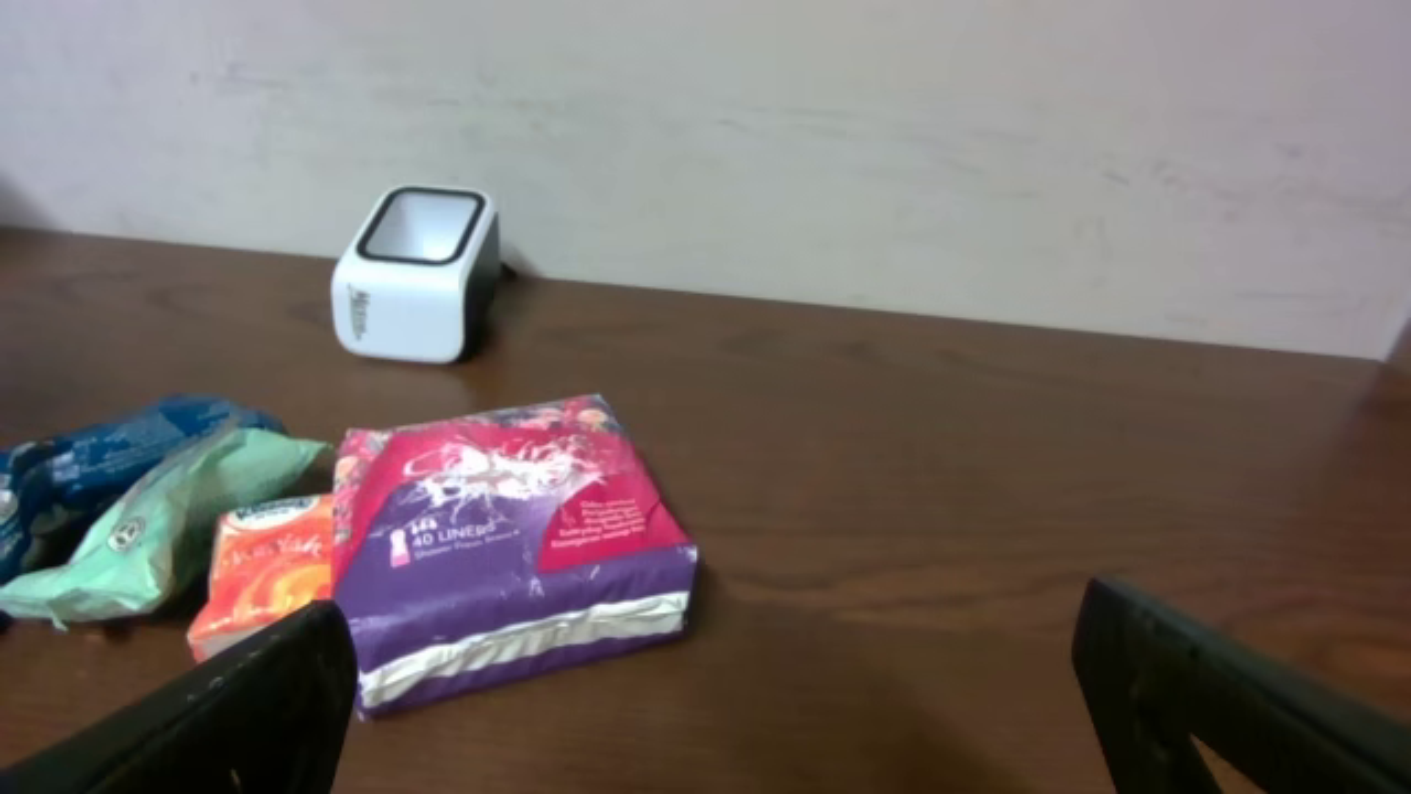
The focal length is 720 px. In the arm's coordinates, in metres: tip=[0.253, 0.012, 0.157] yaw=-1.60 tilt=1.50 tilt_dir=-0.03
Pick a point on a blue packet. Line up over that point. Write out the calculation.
Blue packet: pixel (71, 473)
Spot straight below the gripper: below the image
Offset right in the image ≈ -0.273 m
Offset up in the image ≈ 0.189 m
Image right, in the arm's axes = (cos(yaw), sin(yaw)) = (cos(-1.60), sin(-1.60)) = (-0.029, -1.000)
Image up, in the arm's axes = (-sin(yaw), cos(yaw)) = (1.000, -0.029)
Move = offset right × image right + offset up × image up = -0.273 × (-0.029, -1.000) + 0.189 × (1.000, -0.029) = (0.197, 0.268) m
New position = tip + move = (0.253, 0.012) + (0.197, 0.268) = (0.450, 0.280) m
Distance to move = √(0.197² + 0.268²) = 0.333 m
Lined up before moving (within 0.02 m)? 0.333 ≥ 0.02, so no
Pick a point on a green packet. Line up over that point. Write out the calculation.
Green packet: pixel (139, 559)
Spot straight below the gripper: below the image
Offset right in the image ≈ -0.197 m
Offset up in the image ≈ 0.128 m
Image right, in the arm's axes = (cos(yaw), sin(yaw)) = (cos(-1.60), sin(-1.60)) = (-0.029, -1.000)
Image up, in the arm's axes = (-sin(yaw), cos(yaw)) = (1.000, -0.029)
Move = offset right × image right + offset up × image up = -0.197 × (-0.029, -1.000) + 0.128 × (1.000, -0.029) = (0.134, 0.193) m
New position = tip + move = (0.253, 0.012) + (0.134, 0.193) = (0.387, 0.205) m
Distance to move = √(0.134² + 0.193²) = 0.235 m
Lined up before moving (within 0.02 m)? 0.235 ≥ 0.02, so no
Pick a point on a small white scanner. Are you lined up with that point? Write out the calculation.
Small white scanner: pixel (419, 265)
Spot straight below the gripper: below the image
Offset right in the image ≈ -0.178 m
Offset up in the image ≈ 0.377 m
Image right, in the arm's axes = (cos(yaw), sin(yaw)) = (cos(-1.60), sin(-1.60)) = (-0.029, -1.000)
Image up, in the arm's axes = (-sin(yaw), cos(yaw)) = (1.000, -0.029)
Move = offset right × image right + offset up × image up = -0.178 × (-0.029, -1.000) + 0.377 × (1.000, -0.029) = (0.382, 0.167) m
New position = tip + move = (0.253, 0.012) + (0.382, 0.167) = (0.635, 0.179) m
Distance to move = √(0.382² + 0.167²) = 0.417 m
Lined up (within 0.02 m)? 0.417 ≥ 0.02, so no
